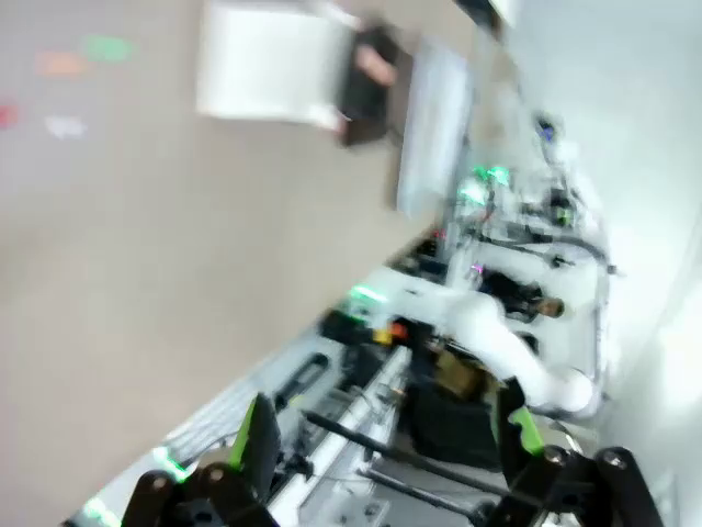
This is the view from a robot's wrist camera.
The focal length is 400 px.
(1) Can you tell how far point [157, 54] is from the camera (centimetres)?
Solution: 25
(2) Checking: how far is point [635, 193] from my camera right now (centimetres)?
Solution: 284
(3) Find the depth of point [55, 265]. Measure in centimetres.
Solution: 24
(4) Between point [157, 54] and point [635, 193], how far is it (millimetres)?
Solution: 3749
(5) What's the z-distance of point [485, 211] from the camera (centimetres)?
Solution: 207
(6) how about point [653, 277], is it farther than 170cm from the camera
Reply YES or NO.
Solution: YES
